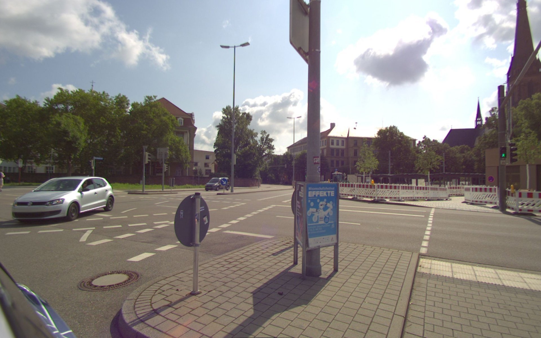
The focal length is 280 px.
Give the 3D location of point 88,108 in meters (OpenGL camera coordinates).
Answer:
(-38.44, 12.52, -60.86)

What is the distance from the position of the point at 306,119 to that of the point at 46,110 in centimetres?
6578

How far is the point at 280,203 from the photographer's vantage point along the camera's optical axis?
15.9m

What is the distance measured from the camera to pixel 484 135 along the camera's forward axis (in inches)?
2720

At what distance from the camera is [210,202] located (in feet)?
52.0

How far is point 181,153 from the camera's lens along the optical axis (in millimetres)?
62811

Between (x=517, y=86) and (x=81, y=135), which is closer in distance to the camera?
(x=517, y=86)

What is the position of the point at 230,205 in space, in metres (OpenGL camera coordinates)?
(-1.87, -1.86, -14.54)

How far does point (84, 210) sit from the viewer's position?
10.00 meters

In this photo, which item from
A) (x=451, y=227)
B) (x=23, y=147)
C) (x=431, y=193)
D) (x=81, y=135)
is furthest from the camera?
(x=23, y=147)

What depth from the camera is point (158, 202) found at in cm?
1610

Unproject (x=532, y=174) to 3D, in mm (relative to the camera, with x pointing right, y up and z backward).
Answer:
(22248, -522, -23452)

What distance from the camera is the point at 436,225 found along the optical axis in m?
8.62

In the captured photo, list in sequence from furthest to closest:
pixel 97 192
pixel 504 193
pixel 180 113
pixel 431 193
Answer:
1. pixel 180 113
2. pixel 431 193
3. pixel 504 193
4. pixel 97 192

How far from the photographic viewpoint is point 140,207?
43.9ft

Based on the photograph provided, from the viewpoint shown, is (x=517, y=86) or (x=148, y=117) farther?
(x=148, y=117)

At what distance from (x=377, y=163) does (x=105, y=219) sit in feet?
105

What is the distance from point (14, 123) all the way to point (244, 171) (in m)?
47.6

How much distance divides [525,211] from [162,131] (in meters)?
60.4

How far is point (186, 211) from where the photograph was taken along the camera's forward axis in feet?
39.4

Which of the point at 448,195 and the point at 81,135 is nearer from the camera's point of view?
the point at 448,195

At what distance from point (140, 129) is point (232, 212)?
165 ft

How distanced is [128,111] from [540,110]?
279ft
